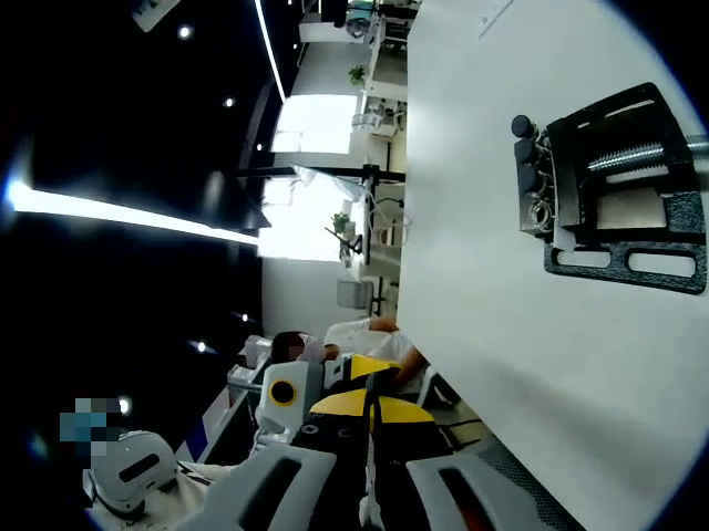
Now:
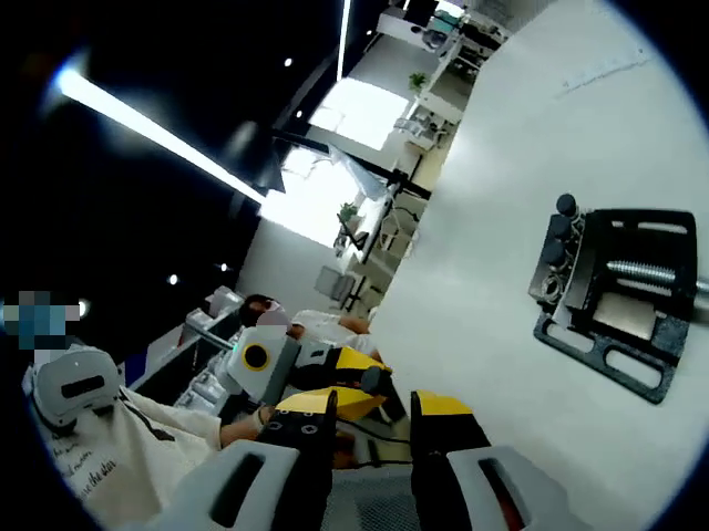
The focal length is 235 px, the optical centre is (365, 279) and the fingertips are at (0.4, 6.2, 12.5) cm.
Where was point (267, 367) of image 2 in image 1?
[297, 399]
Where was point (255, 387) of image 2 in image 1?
[293, 421]
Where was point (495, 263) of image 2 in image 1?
[483, 215]
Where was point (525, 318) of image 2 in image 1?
[531, 256]
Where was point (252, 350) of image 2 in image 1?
[276, 387]
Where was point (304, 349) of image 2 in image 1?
[327, 369]
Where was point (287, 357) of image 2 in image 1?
[314, 383]
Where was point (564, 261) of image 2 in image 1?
[542, 183]
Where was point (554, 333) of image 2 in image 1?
[565, 260]
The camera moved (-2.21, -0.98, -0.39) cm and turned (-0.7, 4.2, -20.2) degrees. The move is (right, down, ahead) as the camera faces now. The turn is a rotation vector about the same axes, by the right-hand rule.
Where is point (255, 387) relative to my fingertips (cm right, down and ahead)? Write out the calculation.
Match in image 1: (293, 421)
Lens distortion: too large to triangulate
Estimated depth ≈ 18.5 cm
Right of the camera ≈ -10.2 cm
Down from the camera ≈ 10.1 cm
Offset = (right, down, depth) - fingertips = (-10.2, 10.1, 18.5) - (0.4, 6.2, 12.5) = (-10.6, 3.9, 6.0) cm
Between the fingers? no
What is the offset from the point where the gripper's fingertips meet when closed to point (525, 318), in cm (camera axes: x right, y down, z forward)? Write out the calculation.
Match in image 1: (531, 256)
Lens distortion: too large to triangulate
Estimated depth ≈ 20.5 cm
Right of the camera ≈ 17.0 cm
Down from the camera ≈ 4.1 cm
Offset = (right, down, depth) - fingertips = (17.0, 4.1, 20.5) - (0.4, 6.2, 12.5) = (16.6, -2.1, 8.0) cm
Between the fingers? no
